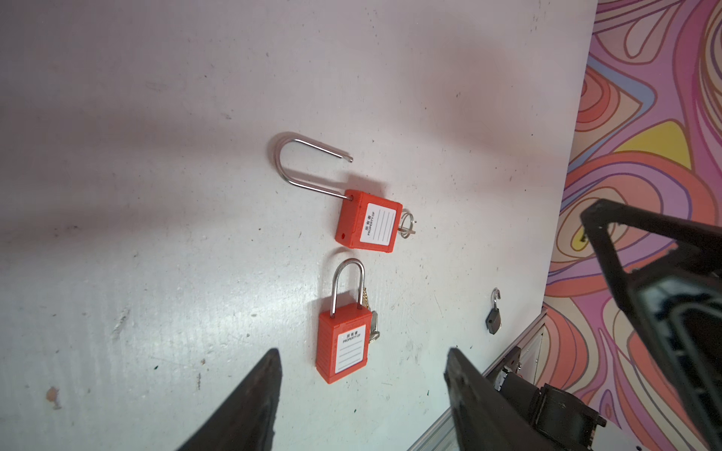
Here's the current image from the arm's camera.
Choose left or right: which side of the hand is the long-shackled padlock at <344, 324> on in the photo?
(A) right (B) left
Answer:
B
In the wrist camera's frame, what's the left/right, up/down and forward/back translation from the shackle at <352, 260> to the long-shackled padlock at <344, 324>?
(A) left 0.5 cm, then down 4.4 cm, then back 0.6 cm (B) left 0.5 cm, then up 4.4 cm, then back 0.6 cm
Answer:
A
